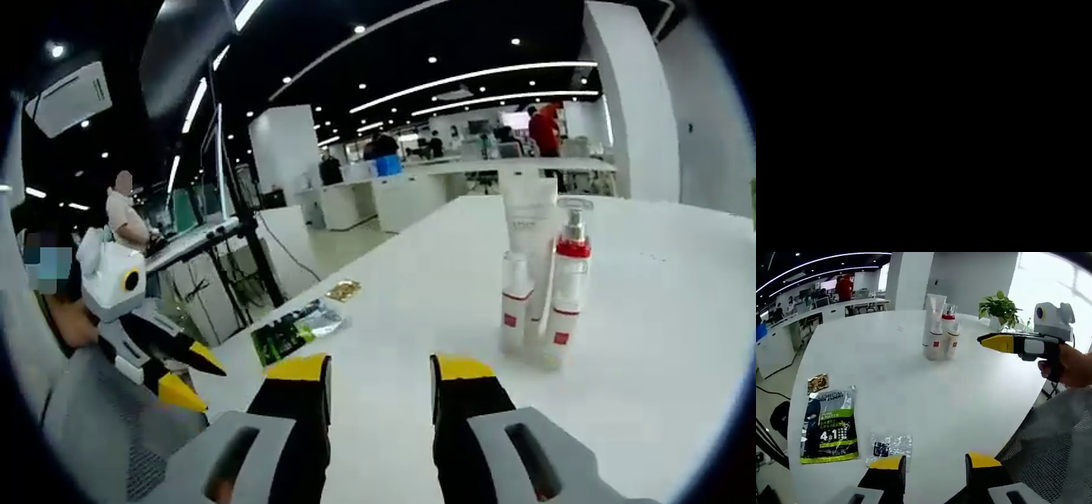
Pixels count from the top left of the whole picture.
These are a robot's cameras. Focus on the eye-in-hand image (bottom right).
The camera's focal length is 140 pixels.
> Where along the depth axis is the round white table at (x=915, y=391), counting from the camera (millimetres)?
Roughly 283 millimetres.
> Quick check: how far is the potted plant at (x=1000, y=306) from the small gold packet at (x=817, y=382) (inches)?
Roughly 49.1 inches.
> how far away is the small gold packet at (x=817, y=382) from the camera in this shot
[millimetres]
Roughly 267 millimetres.
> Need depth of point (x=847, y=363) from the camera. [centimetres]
Roughly 34.4 centimetres.
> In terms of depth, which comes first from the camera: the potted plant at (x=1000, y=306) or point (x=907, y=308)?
The potted plant at (x=1000, y=306).
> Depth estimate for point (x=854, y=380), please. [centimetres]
Roughly 29.1 centimetres.
